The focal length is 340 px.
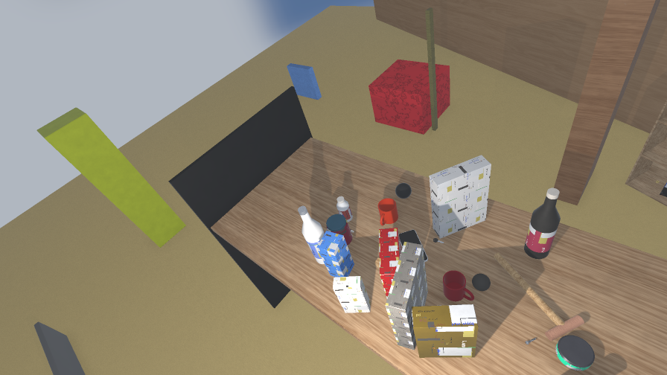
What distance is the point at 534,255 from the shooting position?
3.813 ft

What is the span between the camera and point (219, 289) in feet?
8.230

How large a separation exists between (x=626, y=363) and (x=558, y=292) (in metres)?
0.227

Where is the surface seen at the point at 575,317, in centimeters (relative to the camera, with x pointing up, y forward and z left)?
(-38.0, 99.9, -70.7)

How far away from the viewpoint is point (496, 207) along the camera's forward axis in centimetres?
135.2

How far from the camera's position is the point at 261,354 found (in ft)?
6.872

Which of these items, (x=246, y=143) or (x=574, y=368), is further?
(x=246, y=143)

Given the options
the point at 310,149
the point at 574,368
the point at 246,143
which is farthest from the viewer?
the point at 310,149

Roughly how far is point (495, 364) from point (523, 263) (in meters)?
0.362

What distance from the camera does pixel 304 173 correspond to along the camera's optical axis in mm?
1789

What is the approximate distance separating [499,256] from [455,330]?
1.374 feet

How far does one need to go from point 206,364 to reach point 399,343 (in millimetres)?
1588

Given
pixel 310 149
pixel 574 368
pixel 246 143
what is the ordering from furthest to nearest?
pixel 310 149 → pixel 246 143 → pixel 574 368

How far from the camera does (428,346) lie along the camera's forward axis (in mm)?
975

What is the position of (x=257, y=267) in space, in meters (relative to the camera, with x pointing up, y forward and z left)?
(-0.476, 2.028, 0.454)

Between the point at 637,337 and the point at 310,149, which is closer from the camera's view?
the point at 637,337

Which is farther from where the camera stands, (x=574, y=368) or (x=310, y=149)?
(x=310, y=149)

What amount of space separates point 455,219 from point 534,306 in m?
0.369

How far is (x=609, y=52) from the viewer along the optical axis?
1.590 metres

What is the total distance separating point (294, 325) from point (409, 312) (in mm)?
1441

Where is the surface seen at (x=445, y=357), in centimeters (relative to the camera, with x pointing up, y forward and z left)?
(-51.4, 103.0, -33.8)

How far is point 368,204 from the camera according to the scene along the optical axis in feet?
5.026

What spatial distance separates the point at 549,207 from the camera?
39.95 inches
